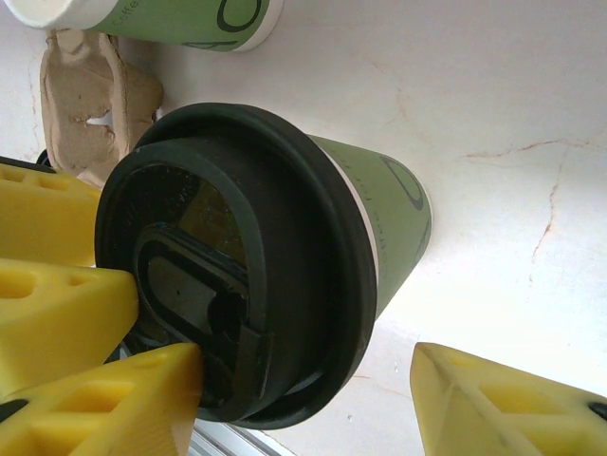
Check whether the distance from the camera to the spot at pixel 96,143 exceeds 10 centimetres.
yes
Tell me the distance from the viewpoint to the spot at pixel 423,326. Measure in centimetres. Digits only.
19.0
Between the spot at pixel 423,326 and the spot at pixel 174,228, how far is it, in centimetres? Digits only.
14.5
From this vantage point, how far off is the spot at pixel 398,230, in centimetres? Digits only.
11.8
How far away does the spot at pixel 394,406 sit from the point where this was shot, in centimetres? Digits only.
20.7
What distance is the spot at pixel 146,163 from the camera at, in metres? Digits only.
0.088
